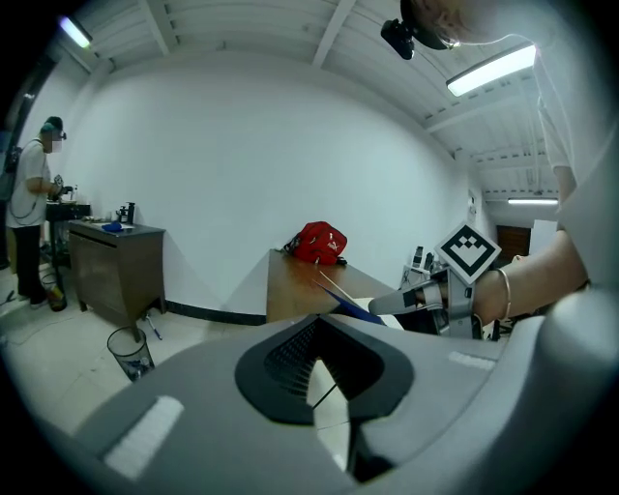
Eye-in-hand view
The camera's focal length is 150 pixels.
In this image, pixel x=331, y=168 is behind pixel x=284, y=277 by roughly 22.4 in.
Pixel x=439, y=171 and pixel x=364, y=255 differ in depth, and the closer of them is pixel x=364, y=255.
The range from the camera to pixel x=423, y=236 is 61.9 in.
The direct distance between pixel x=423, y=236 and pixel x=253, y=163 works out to 78.2 in.
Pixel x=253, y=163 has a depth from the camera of 38.2 in.
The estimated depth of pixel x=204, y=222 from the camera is 37.1 in.
